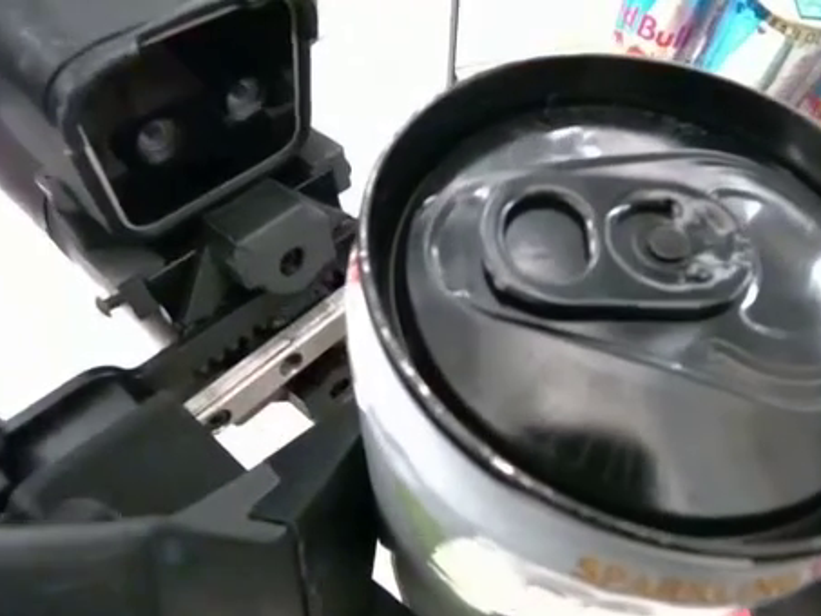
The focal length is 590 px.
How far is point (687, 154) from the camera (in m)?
0.077
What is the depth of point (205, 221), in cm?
12.2
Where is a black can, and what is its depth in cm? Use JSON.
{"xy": [667, 386], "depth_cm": 6.1}
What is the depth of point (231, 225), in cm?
12.2
